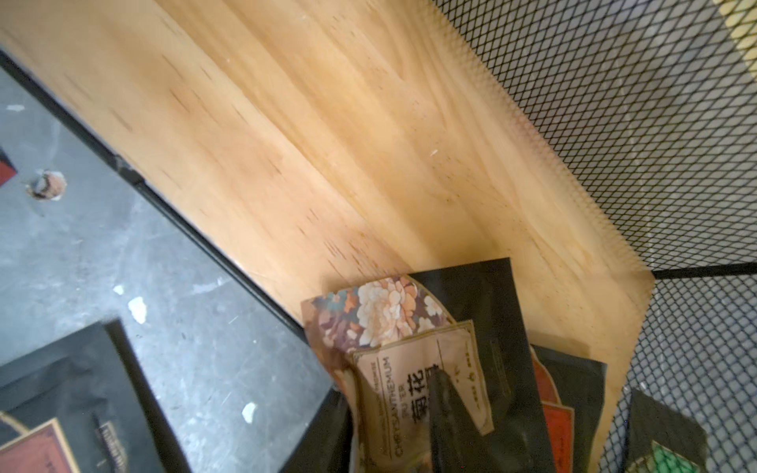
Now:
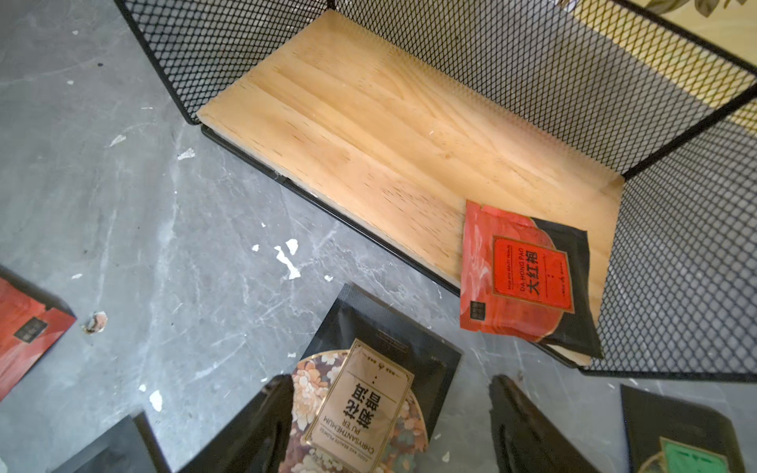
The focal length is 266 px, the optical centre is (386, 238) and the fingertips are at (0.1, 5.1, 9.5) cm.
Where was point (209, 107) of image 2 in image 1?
out of view
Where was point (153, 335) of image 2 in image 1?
[135, 223]
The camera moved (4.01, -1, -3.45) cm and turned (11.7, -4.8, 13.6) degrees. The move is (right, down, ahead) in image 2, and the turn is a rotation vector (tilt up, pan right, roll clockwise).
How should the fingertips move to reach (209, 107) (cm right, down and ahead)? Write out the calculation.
In image 1: out of view, so can't triangulate
Estimated depth ≈ 18.1 cm
Right of the camera ≈ -12.1 cm
Down from the camera ≈ -8.3 cm
Offset = (right, down, depth) - fingertips = (-12.1, -8.3, 18.1) - (0.1, 5.1, 9.5) = (-12.2, -13.4, 8.6) cm
Between the fingers? no
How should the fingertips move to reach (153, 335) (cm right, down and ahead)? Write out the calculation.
In image 1: (135, 223)
Lens distortion: small
Without the rotation = (135, 223) rotated by (-11.7, 4.8, -13.6) degrees = (177, 331)
Shift in x = 177 - 153 = 24 px
Pixels from centre = 177 - 386 = -209 px
Depth = (focal length × move right - pixels from centre × move ahead) / shift = (266 × 4.01 - (-209) × (-3.45)) / 24 = (1066.66 - 721.05) / 24 = 345.61 / 24 = 14.4 cm
Right of the camera ≈ -12.7 cm
Down from the camera ≈ 4.9 cm
Offset = (right, down, depth) - fingertips = (-12.7, 4.9, 14.4) - (0.1, 5.1, 9.5) = (-12.8, -0.2, 4.9) cm
Between the fingers? no
